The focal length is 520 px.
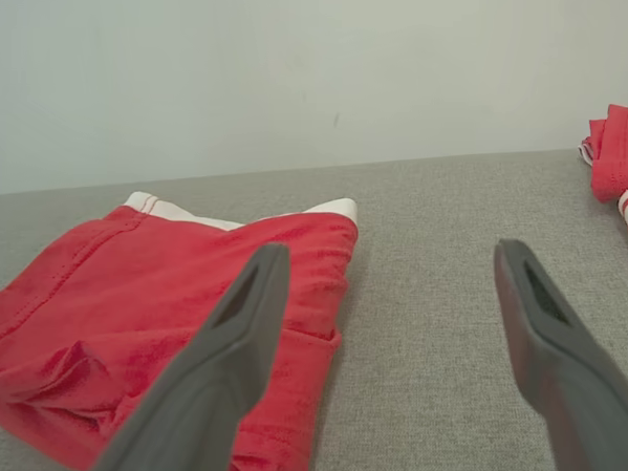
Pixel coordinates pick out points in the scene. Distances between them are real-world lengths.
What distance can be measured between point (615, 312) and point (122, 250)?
0.256m

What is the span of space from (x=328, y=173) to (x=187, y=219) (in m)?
0.175

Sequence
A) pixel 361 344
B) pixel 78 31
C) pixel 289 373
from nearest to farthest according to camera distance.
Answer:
pixel 289 373 → pixel 361 344 → pixel 78 31

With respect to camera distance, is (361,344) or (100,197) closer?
(361,344)

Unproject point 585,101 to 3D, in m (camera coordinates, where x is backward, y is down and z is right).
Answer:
(-0.554, -0.158, 0.314)

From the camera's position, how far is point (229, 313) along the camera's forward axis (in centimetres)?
9.5

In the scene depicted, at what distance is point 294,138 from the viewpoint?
0.664 meters

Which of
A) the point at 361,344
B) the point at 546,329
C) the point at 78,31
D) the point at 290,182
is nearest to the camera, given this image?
the point at 546,329

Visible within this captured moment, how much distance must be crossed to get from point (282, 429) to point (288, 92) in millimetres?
504

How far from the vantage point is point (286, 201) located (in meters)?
0.419

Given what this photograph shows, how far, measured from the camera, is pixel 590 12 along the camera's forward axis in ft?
1.677

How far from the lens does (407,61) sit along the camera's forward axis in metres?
0.584

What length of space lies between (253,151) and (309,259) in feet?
1.472

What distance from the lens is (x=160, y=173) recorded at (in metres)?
0.732

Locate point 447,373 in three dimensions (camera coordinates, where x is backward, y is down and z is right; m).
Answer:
(-0.233, 0.065, 0.062)

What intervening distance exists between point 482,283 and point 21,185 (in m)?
0.717

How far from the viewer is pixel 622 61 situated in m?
0.524

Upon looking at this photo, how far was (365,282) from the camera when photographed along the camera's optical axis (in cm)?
30.3

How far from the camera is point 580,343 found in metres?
0.076

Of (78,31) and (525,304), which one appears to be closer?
(525,304)

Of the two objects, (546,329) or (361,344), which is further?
(361,344)

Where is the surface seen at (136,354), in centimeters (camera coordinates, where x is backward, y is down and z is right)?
(-21.7, 4.7, -6.8)

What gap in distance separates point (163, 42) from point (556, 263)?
539mm
